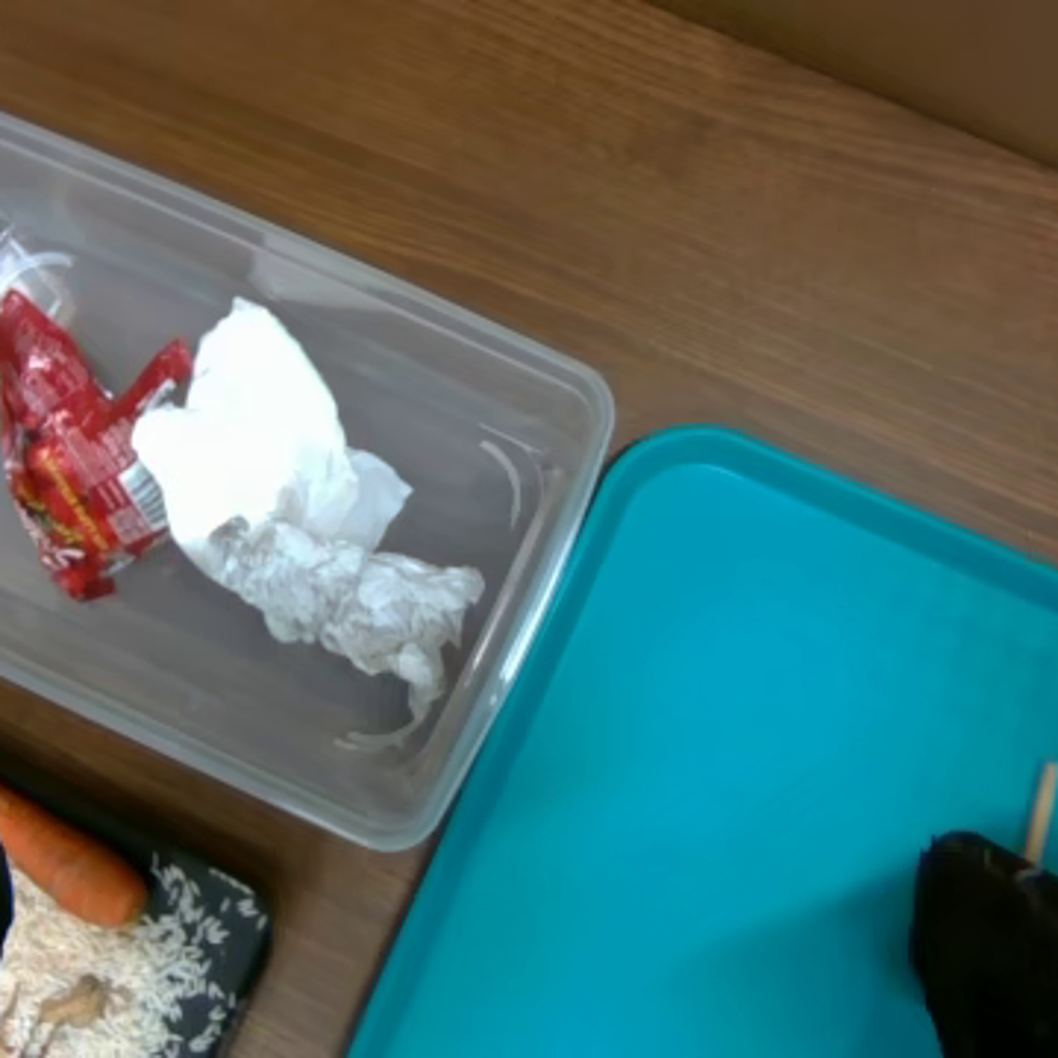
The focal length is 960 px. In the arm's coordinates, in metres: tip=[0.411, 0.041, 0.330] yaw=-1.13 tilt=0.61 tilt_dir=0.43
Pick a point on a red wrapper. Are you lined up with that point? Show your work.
Red wrapper: at (86, 489)
Where the gripper would land if it went straight down: (453, 729)
Error right in the image ≈ -0.158 m
Error up in the image ≈ 0.099 m
Image right, in the arm's axes = (cos(yaw), sin(yaw)) = (cos(-1.13), sin(-1.13)) = (0.427, -0.904)
Image up, in the arm's axes = (-sin(yaw), cos(yaw)) = (0.904, 0.427)
Move = error right · image right + error up · image up = -0.158 · (0.427, -0.904) + 0.099 · (0.904, 0.427) = (0.022, 0.185) m
Goal = tip + move = (0.411, 0.041) + (0.022, 0.185) = (0.433, 0.226) m
Length of the move = √(0.022² + 0.185²) = 0.186 m
Lined up (within 0.02 m)? 0.186 ≥ 0.02, so no
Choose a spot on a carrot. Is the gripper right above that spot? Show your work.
Carrot: at (80, 871)
Where the gripper would land if it went straight down: (453, 729)
Error right in the image ≈ -0.155 m
Error up in the image ≈ -0.061 m
Image right, in the arm's axes = (cos(yaw), sin(yaw)) = (cos(-1.13), sin(-1.13)) = (0.427, -0.904)
Image up, in the arm's axes = (-sin(yaw), cos(yaw)) = (0.904, 0.427)
Move = error right · image right + error up · image up = -0.155 · (0.427, -0.904) + (-0.061) · (0.904, 0.427) = (-0.121, 0.114) m
Goal = tip + move = (0.411, 0.041) + (-0.121, 0.114) = (0.290, 0.155) m
Length of the move = √((-0.121)² + 0.114²) = 0.166 m
Lined up (within 0.02 m)? 0.166 ≥ 0.02, so no
